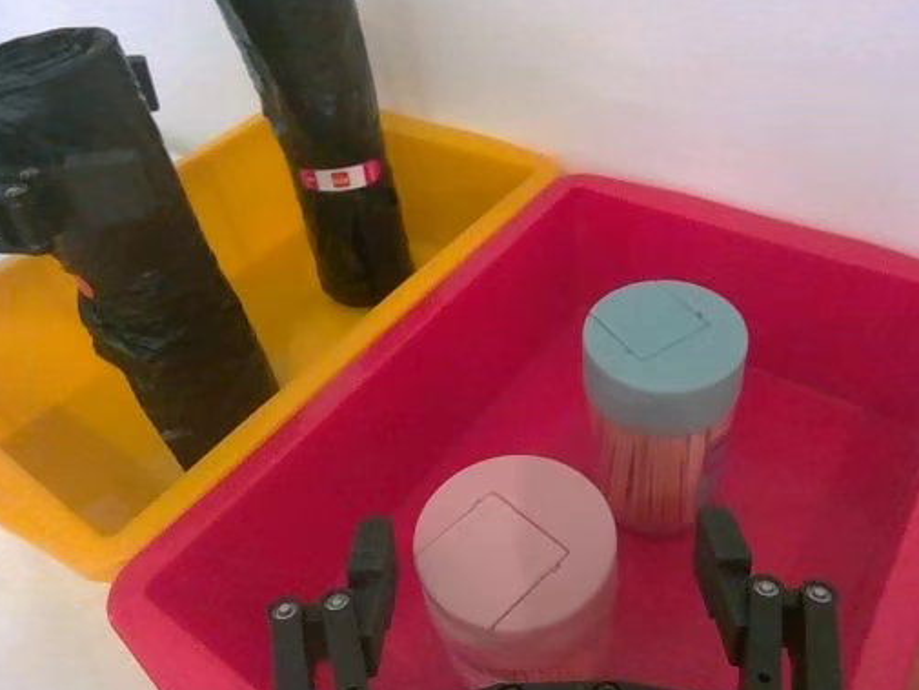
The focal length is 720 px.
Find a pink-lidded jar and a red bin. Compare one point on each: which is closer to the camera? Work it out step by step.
Pink-lidded jar: at (501, 587), depth: about 16.1 cm
Red bin: at (823, 277), depth: about 26.0 cm
Depths: 16.1 < 26.0
Answer: pink-lidded jar
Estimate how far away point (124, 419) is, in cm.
32.0
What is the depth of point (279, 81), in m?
0.265
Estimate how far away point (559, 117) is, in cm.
30.9
